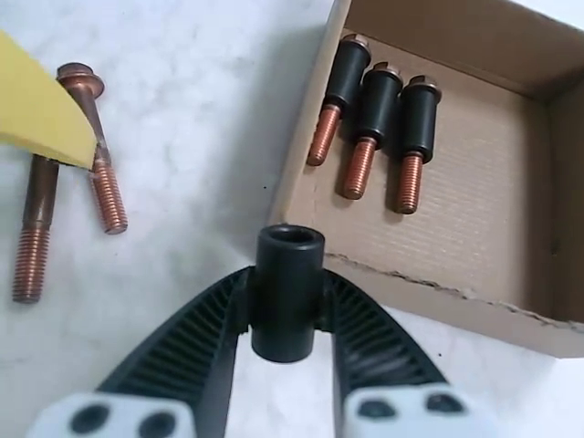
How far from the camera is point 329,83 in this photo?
7.73 inches

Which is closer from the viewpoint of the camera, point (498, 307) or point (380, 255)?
point (498, 307)

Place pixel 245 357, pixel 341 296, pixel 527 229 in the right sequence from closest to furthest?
pixel 341 296, pixel 245 357, pixel 527 229

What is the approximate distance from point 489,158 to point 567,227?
0.05 m

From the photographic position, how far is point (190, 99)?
19.6 cm

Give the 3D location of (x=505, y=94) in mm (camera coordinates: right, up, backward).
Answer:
(119, 73, -241)

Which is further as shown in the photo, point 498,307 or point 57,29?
point 57,29

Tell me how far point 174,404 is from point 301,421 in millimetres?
97

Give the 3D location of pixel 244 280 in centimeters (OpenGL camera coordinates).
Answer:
(-1.7, -1.8, -12.4)

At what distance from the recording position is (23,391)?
0.463 feet

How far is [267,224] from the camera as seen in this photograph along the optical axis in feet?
0.59

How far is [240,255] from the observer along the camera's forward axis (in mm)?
174

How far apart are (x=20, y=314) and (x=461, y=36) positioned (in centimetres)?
23.8

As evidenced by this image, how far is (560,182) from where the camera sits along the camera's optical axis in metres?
0.22

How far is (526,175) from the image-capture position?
224mm

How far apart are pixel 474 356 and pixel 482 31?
161 mm

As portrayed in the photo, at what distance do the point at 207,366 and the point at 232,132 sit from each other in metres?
0.13

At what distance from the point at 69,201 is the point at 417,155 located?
0.505 feet

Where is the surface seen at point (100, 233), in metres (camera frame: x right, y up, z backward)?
(-0.080, -0.006, -0.165)

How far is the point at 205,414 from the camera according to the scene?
0.269 ft

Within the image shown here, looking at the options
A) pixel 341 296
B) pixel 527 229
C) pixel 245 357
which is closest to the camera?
pixel 341 296

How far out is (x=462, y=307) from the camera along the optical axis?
0.15 meters

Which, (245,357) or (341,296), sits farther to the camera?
(245,357)
